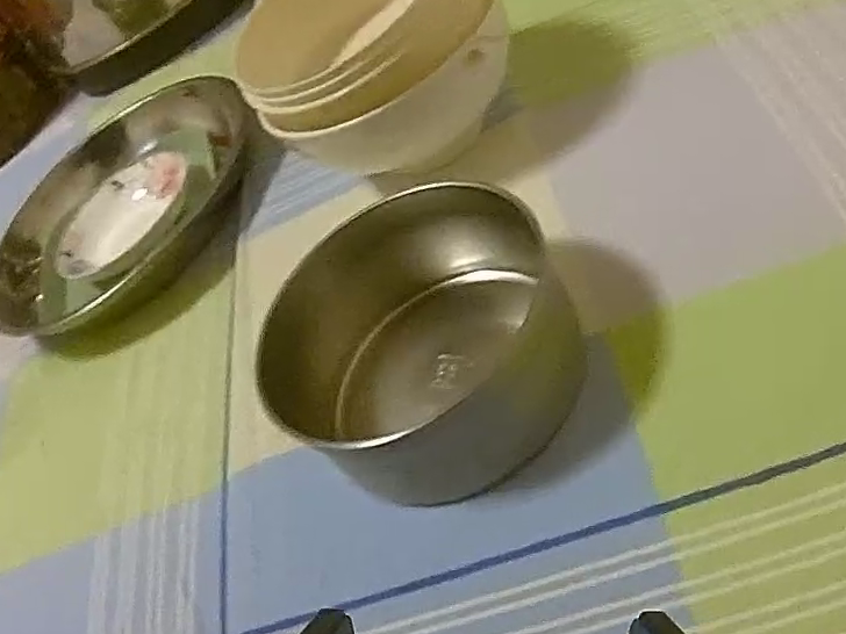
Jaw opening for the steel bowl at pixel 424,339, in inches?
It measures about 4.4 in.
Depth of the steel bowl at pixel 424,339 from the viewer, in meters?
Roughly 0.344 m.
